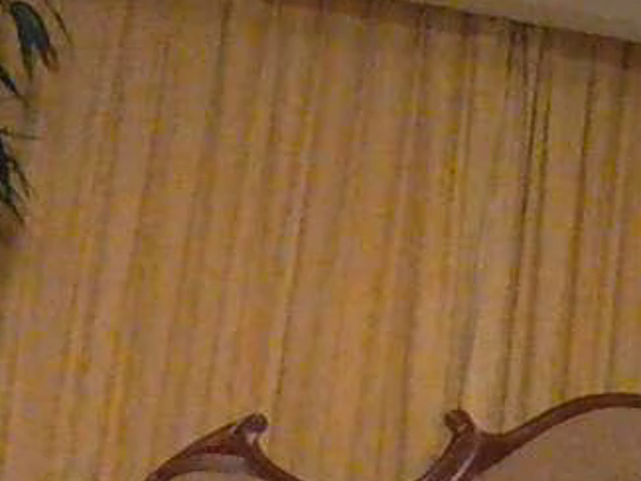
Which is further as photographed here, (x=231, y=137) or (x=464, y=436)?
(x=231, y=137)

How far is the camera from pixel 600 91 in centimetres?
284.4

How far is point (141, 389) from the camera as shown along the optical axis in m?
2.531

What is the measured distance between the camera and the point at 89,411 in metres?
2.506

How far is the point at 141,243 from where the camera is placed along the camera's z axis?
2590 mm

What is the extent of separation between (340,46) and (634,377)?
155.1 cm

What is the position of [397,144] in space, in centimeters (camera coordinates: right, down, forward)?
(26.3, -32.2, 272.2)

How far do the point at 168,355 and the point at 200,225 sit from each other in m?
0.444

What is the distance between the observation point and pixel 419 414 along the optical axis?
2588mm

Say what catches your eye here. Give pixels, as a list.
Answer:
- carved-back patterned sofa (430, 472)

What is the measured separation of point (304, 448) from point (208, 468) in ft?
2.051

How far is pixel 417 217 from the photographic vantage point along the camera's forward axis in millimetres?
2688

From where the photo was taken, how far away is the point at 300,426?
2.561 m

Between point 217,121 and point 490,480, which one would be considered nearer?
point 490,480

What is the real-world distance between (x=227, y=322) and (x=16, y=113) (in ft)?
3.169

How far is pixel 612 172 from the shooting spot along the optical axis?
9.180ft

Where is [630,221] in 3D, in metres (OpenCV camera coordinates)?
(1.105, -0.064, 2.777)
